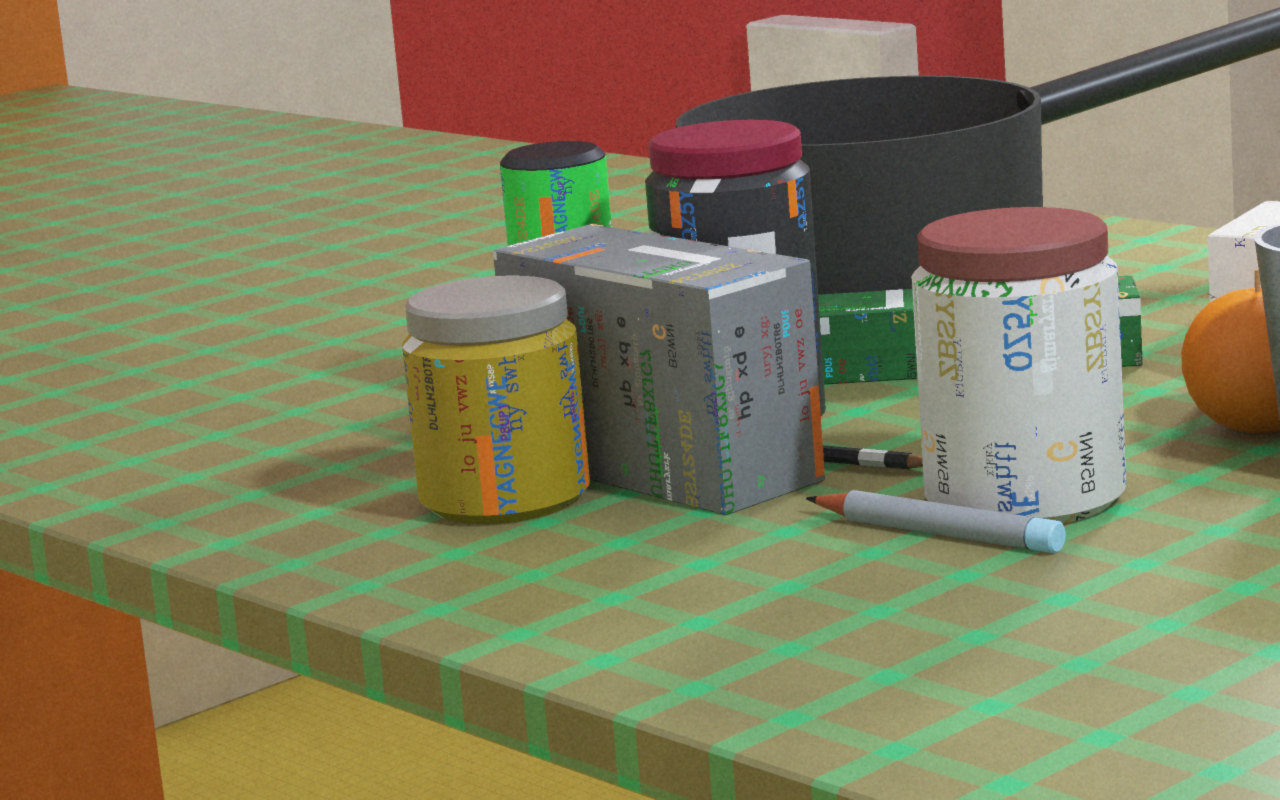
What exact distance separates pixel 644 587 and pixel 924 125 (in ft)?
1.832

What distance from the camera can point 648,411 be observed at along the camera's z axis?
4.464ft

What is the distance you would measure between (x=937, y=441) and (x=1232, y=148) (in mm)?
2453

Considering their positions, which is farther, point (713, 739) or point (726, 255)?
point (726, 255)

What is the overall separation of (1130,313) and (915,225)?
0.408 feet

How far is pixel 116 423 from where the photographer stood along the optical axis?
62.01 inches

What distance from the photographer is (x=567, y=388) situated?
4.434ft

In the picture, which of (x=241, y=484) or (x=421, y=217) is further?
(x=421, y=217)

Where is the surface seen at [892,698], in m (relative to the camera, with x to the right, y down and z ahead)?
(0.094, 0.111, 1.109)

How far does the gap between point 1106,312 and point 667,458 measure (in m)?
0.214

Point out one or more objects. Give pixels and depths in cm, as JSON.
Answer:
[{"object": "jar", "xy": [1020, 363], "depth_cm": 126.1}]

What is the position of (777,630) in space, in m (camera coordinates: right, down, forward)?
(0.055, 0.092, 1.189)

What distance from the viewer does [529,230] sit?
1.484 m

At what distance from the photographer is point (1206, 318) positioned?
1378mm

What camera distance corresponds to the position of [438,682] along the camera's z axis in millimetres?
1194

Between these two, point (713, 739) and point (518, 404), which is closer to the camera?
point (713, 739)

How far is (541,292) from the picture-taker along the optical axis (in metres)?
1.354

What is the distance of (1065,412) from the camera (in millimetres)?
1269
